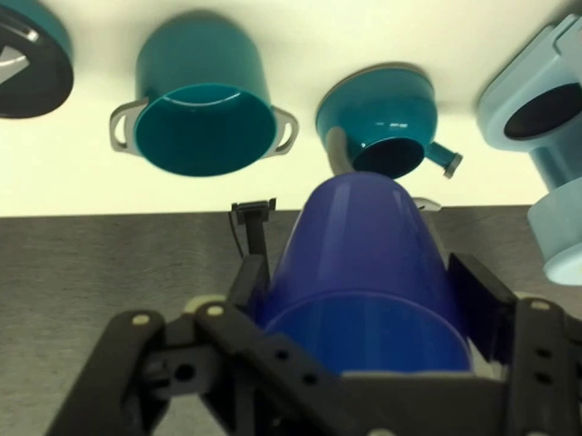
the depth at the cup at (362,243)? It's about 14.9 cm away.
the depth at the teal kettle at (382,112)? It's about 42.5 cm away.
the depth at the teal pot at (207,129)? It's about 41.7 cm away.
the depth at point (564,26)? It's about 40.3 cm away.
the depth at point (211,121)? It's about 41.9 cm away.
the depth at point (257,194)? It's about 62.1 cm away.
